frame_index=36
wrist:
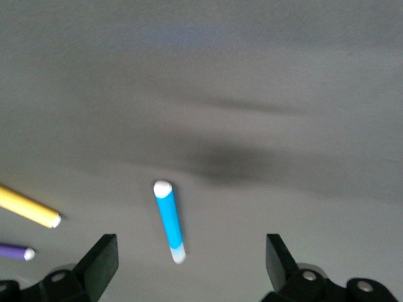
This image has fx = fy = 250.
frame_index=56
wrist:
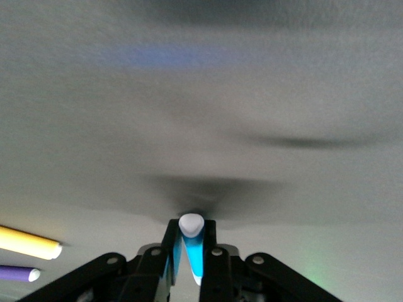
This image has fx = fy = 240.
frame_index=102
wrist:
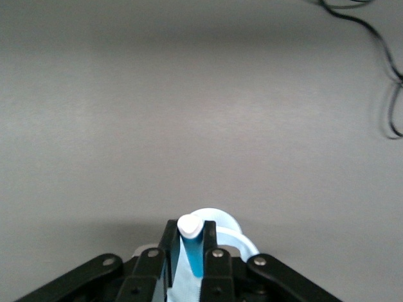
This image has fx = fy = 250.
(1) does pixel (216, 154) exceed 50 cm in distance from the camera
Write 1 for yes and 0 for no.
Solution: 0
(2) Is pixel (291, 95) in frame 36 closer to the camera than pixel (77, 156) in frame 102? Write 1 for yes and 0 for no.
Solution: 1
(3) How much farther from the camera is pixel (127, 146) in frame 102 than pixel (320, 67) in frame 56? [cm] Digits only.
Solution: 24.8
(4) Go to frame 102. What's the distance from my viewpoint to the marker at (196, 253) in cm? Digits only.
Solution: 15.2
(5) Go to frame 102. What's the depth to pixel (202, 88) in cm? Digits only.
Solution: 32.1
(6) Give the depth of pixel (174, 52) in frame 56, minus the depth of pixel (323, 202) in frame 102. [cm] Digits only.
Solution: -23.7
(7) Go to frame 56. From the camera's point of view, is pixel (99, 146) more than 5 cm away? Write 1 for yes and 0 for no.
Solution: 1
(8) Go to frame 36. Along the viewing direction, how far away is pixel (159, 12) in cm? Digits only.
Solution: 12.0
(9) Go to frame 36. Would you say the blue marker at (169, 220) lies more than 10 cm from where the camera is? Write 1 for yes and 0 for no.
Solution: 1
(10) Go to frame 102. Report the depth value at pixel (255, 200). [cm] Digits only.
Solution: 31.1
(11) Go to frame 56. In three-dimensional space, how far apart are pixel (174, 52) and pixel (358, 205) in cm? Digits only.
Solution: 12.0
